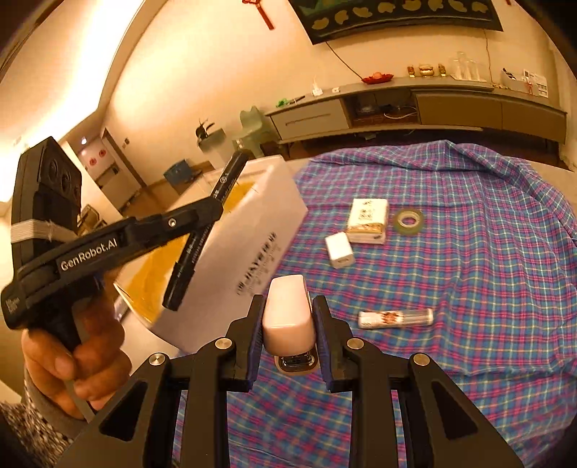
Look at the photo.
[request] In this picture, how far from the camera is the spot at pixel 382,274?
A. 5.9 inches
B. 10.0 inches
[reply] B.
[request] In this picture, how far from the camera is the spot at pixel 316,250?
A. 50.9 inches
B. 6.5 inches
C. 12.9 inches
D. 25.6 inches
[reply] C.
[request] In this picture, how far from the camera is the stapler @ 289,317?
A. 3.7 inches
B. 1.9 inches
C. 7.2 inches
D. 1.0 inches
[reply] A.
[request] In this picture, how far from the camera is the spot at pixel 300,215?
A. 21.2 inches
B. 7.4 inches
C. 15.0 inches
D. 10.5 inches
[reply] C.
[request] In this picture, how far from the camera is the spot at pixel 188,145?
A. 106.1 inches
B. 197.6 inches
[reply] A.
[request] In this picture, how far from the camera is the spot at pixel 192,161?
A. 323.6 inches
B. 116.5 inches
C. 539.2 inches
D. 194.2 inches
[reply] B.
